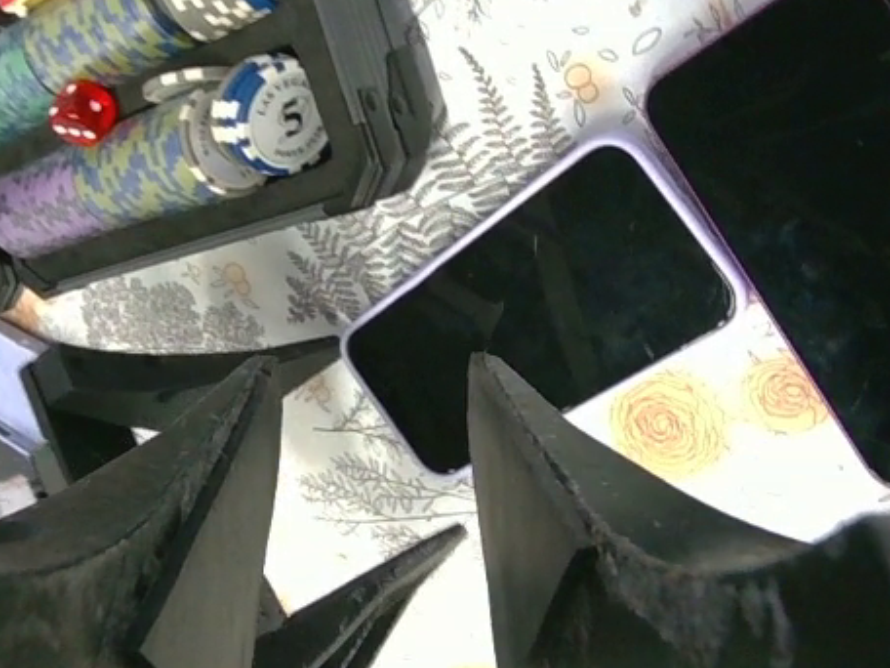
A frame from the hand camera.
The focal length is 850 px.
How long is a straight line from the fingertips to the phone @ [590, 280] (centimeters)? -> 15 cm.
